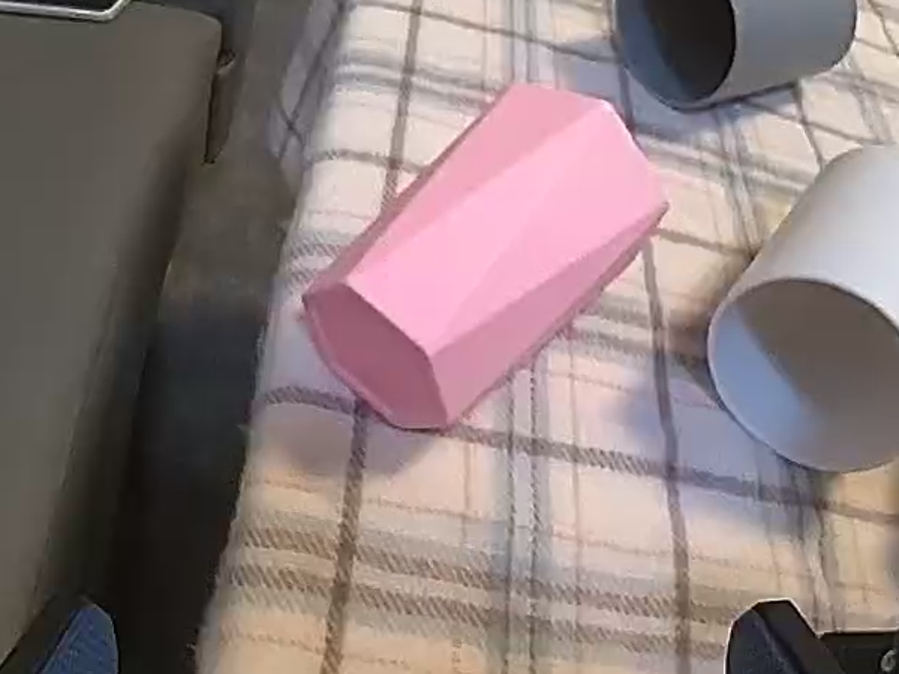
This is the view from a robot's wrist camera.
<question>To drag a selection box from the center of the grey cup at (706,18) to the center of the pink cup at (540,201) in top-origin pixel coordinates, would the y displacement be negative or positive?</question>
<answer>positive</answer>
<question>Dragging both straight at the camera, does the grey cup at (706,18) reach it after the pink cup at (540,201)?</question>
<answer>yes</answer>
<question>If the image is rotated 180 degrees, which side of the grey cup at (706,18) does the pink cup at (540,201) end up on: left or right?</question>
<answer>right</answer>
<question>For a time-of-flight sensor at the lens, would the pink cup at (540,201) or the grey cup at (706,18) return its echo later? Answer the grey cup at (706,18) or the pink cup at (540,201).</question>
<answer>the grey cup</answer>
